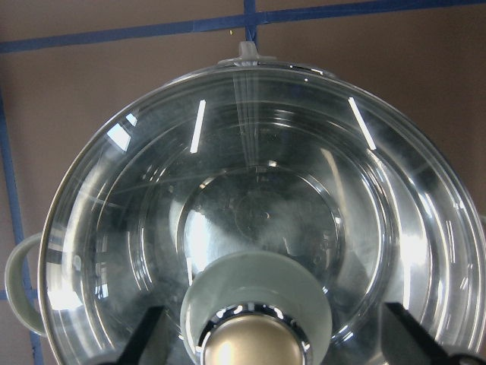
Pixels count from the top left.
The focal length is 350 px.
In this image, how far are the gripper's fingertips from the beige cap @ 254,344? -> That's about 31 millimeters.
